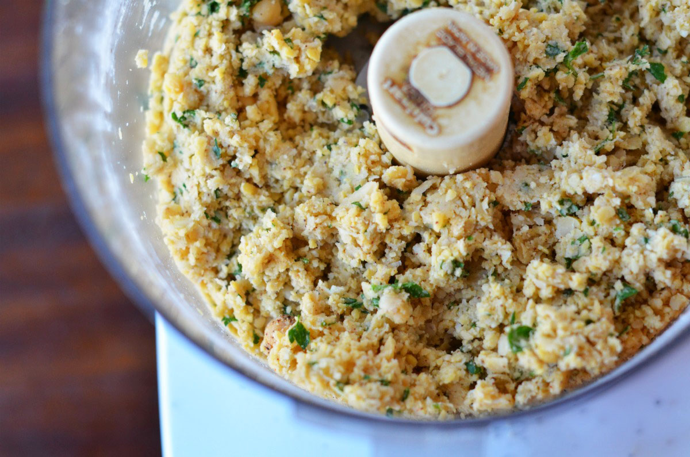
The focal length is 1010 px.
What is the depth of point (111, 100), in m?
0.320
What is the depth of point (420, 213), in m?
0.293
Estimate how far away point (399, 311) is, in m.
0.285
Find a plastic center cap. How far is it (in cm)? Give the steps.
Location: (440, 90)
Opposite edges: (433, 9), (448, 173)
Size in the image = sqrt((448 - 433)^2 + (173 - 9)^2) = 165 px
Real size ≈ 4.7 cm
Depth = focal length * real size / size in the image = 1010 * 4.7 / 165 = 28.8 cm
